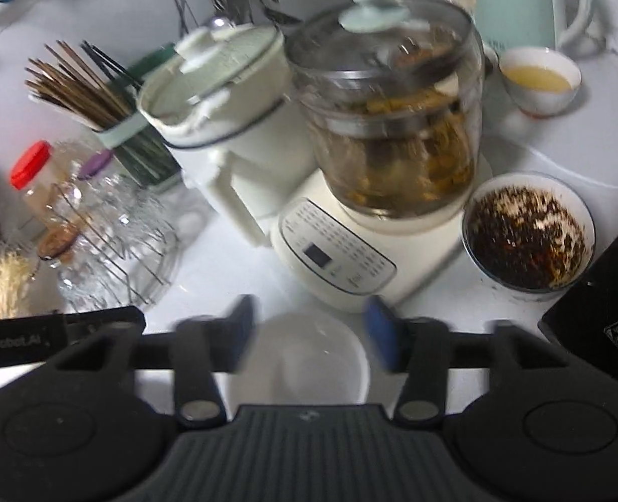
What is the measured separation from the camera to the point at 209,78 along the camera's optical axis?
309 mm

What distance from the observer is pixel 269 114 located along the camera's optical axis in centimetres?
34.3

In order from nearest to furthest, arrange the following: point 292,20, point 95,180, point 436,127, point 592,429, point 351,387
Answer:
1. point 592,429
2. point 436,127
3. point 351,387
4. point 95,180
5. point 292,20

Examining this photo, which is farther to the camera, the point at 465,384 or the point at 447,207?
the point at 447,207

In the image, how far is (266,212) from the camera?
43.0 cm

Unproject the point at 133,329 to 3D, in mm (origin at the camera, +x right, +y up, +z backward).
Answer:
(-45, -21, -87)

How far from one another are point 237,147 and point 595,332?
0.38m

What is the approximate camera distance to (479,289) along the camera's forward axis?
0.32 metres

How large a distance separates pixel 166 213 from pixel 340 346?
338mm

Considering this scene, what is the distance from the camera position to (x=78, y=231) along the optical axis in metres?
0.35

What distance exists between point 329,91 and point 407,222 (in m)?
0.14

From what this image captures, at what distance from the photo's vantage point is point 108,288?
0.39 meters

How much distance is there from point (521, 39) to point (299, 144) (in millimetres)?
364

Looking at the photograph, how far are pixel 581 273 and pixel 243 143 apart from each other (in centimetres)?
32.1

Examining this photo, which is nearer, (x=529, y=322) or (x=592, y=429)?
(x=592, y=429)

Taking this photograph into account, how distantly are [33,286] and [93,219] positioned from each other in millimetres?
306

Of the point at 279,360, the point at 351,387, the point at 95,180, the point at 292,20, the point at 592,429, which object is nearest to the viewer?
the point at 592,429

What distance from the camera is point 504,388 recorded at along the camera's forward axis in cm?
6.0

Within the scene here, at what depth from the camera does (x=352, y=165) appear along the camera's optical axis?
0.28 meters

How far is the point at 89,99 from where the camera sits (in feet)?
1.35

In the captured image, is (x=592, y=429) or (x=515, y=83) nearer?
(x=592, y=429)

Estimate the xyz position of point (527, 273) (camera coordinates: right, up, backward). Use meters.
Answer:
(0.194, -0.024, -0.291)

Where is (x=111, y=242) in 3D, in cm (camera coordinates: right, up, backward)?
(-22.6, 0.5, -38.3)
